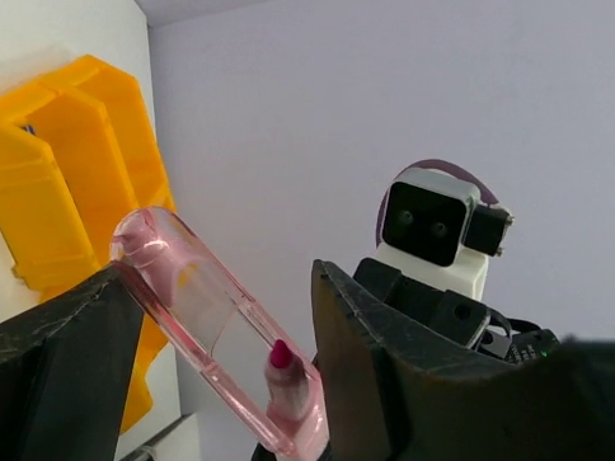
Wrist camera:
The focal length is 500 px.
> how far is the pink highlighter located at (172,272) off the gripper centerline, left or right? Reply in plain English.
0.5 inches left, approximately.
